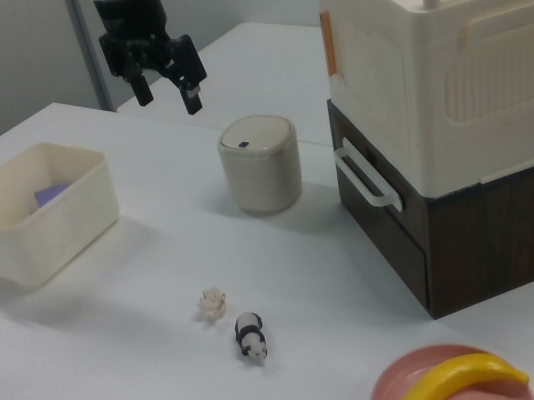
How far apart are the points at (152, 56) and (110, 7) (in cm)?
7.8
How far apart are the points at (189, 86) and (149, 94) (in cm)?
10.9
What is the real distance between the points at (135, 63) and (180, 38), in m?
0.09
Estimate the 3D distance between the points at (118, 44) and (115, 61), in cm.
3.5
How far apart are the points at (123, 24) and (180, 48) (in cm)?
7.1
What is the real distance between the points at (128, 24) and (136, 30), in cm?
1.1
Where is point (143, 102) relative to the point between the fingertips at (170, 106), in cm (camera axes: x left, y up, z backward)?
4.0, 0.7, -1.7
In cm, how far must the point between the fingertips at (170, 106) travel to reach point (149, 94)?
4.5
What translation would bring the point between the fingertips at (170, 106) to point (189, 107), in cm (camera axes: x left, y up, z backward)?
-3.4, -0.6, 3.9
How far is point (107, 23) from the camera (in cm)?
83.2
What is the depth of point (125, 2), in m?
0.81
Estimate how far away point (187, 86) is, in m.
0.87
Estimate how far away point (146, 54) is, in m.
0.86
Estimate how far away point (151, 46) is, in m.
0.85
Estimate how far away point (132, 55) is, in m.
0.87
